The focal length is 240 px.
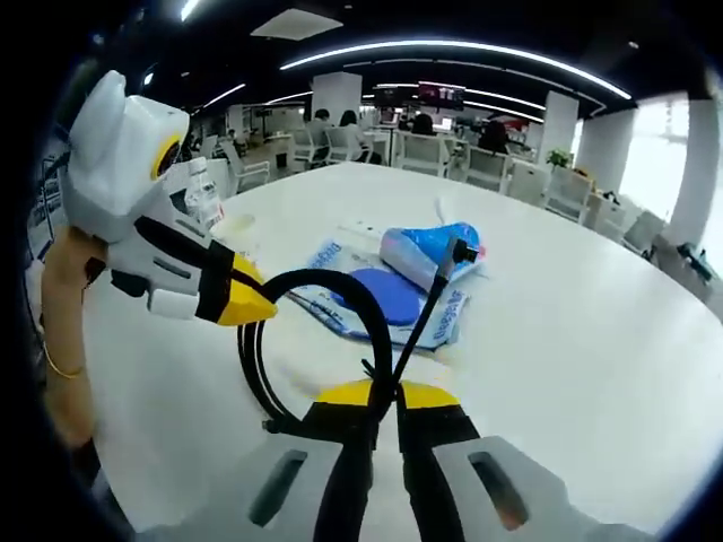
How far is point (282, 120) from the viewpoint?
4.243 meters

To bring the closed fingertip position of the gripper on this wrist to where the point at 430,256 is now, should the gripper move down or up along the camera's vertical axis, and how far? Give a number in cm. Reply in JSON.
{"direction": "up", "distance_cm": 8.1}

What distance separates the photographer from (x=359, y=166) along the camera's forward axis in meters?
0.984

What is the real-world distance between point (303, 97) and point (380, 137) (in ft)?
8.498

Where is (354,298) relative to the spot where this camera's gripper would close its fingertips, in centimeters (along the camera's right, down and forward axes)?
(-2.9, -4.2, 2.2)

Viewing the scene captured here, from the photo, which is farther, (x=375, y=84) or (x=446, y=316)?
(x=375, y=84)

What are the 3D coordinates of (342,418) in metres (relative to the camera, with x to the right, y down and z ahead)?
(-0.014, 0.052, 0.076)

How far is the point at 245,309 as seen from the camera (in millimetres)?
145

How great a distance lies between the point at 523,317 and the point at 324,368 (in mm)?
260

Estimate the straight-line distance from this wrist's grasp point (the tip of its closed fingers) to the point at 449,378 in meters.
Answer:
0.110

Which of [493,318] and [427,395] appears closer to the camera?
[427,395]

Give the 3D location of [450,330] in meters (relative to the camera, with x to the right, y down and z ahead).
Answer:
(0.071, 0.055, 0.238)

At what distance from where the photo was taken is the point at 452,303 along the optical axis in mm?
286

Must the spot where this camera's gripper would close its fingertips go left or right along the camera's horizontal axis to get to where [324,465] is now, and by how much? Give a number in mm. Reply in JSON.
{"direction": "left", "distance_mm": 27}

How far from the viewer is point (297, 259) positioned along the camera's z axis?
1.188ft

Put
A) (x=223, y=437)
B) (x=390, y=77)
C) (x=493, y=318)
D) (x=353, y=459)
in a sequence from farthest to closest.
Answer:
(x=390, y=77) → (x=493, y=318) → (x=223, y=437) → (x=353, y=459)

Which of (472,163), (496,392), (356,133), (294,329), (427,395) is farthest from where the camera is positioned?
(356,133)

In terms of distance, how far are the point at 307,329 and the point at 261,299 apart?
103mm

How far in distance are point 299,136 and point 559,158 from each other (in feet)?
12.883

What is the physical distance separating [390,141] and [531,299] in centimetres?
391.2

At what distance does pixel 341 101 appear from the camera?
13.282 ft

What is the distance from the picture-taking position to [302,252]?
1.244 ft

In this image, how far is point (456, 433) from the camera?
0.065 m

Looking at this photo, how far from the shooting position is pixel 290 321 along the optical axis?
26.1 cm

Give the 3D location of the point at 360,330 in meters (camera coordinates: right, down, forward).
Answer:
(-0.022, 0.056, 0.250)

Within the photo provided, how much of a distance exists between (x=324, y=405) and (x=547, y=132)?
6.099 meters

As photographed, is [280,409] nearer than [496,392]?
Yes
